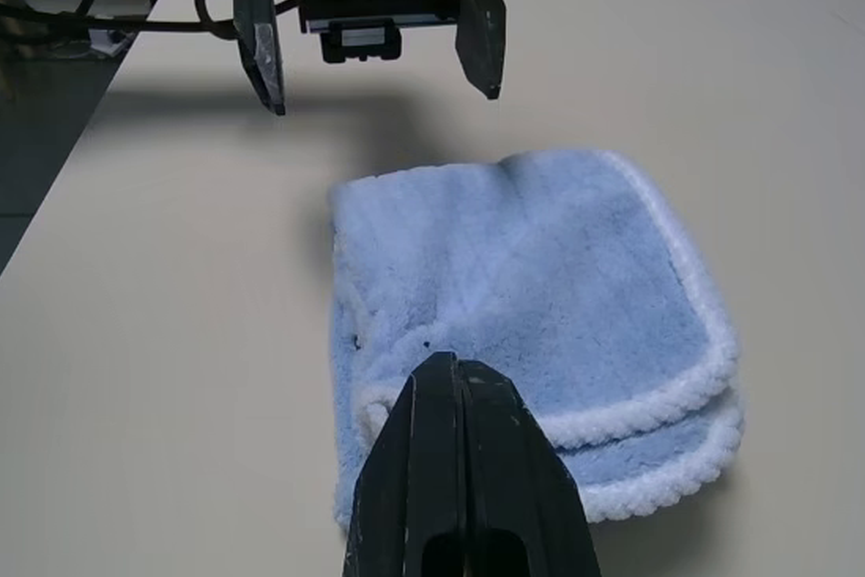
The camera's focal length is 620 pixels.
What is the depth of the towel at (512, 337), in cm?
20.3
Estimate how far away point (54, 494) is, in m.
0.18
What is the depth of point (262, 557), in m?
0.17
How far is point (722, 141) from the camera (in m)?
0.37
